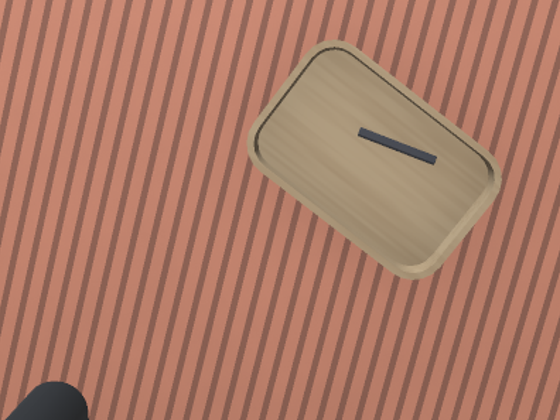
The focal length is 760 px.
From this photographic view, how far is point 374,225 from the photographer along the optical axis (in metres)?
0.393

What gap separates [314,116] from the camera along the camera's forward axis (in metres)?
0.389

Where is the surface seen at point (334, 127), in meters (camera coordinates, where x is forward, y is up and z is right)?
(0.388, 0.042, 0.028)

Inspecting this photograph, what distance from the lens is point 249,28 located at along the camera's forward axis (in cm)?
38.9

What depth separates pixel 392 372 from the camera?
1.330ft

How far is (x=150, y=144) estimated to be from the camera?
0.401 meters

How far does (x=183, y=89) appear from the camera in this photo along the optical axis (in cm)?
39.6

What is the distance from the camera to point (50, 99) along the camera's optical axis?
403mm

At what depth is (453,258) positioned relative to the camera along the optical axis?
15.53 inches

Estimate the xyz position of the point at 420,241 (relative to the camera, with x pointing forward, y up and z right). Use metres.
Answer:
(0.392, -0.016, 0.073)
